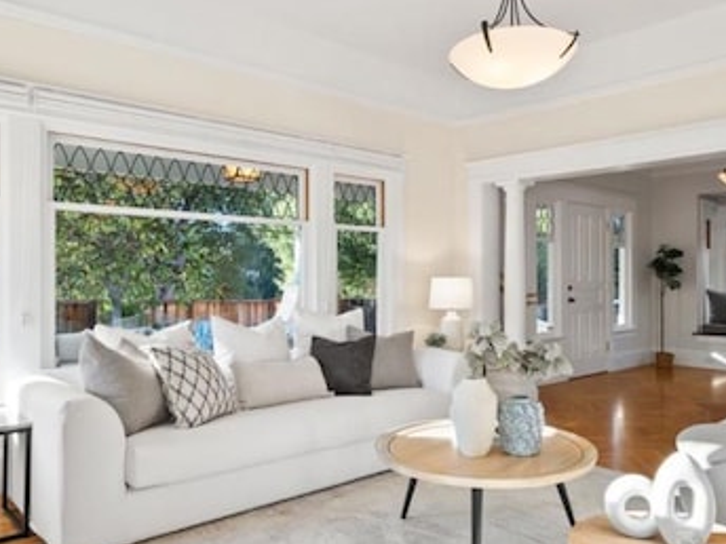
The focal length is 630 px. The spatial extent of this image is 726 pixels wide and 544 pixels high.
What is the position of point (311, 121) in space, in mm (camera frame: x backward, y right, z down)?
(-4953, -389, -1176)

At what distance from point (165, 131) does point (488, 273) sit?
3143mm

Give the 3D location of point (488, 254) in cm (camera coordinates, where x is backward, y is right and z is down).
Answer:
(-590, 121, -17)

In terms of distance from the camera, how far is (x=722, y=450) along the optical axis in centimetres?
278

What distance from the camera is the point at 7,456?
11.1 ft

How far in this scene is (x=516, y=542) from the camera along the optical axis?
282 centimetres

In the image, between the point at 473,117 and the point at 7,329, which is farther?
the point at 473,117

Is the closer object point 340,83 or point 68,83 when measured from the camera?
point 68,83

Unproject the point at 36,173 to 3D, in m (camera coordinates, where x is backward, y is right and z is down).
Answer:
(-3.70, -1.83, -0.55)

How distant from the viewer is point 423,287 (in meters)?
5.76

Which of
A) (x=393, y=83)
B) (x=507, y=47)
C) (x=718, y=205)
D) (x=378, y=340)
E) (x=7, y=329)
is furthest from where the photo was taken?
(x=718, y=205)

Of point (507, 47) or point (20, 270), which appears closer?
point (507, 47)

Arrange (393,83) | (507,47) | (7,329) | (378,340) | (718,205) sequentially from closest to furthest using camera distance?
(507,47) → (7,329) → (378,340) → (393,83) → (718,205)

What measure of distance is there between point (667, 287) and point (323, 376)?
6076 mm

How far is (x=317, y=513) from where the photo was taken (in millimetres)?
3214

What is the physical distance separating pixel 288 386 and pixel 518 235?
295 cm

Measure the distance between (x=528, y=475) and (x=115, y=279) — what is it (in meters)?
2.87

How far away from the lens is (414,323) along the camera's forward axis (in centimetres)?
573

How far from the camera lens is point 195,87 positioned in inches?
171

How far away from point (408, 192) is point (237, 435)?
307 centimetres

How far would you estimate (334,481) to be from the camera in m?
3.57

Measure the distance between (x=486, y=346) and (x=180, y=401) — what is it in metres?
1.52

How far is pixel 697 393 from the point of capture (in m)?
6.26
